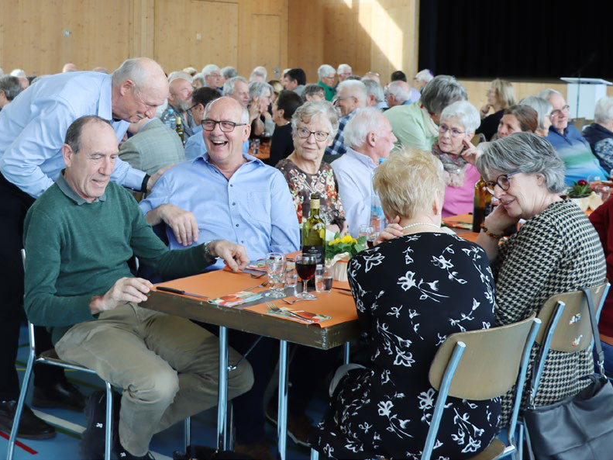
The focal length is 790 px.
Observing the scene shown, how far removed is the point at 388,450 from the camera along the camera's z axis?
222 centimetres

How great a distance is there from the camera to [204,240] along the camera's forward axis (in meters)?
3.48

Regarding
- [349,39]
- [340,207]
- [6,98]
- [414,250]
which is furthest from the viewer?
[349,39]

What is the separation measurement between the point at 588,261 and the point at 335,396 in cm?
94

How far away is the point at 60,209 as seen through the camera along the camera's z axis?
2824 millimetres

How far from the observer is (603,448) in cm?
252

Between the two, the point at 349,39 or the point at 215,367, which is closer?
the point at 215,367

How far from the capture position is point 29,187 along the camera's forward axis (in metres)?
3.20

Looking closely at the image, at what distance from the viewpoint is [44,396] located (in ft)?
12.1

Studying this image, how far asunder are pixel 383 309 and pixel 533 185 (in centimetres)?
92

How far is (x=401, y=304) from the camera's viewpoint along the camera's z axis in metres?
2.16

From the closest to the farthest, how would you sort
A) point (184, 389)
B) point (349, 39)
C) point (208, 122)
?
point (184, 389) → point (208, 122) → point (349, 39)

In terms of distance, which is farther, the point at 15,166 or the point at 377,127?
the point at 377,127

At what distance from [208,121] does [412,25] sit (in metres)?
13.9

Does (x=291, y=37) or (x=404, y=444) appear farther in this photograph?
(x=291, y=37)

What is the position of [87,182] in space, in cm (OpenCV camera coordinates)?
(-80, -17, 287)

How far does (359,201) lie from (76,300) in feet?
6.55

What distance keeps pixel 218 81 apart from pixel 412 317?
9.91 meters

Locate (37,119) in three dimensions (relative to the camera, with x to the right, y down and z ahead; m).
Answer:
(-1.09, -0.45, 3.20)

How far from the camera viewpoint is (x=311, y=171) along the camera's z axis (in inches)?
164

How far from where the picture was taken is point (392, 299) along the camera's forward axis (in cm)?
217

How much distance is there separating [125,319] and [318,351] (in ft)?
2.99

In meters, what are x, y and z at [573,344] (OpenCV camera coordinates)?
(0.87, 0.37, 2.58)
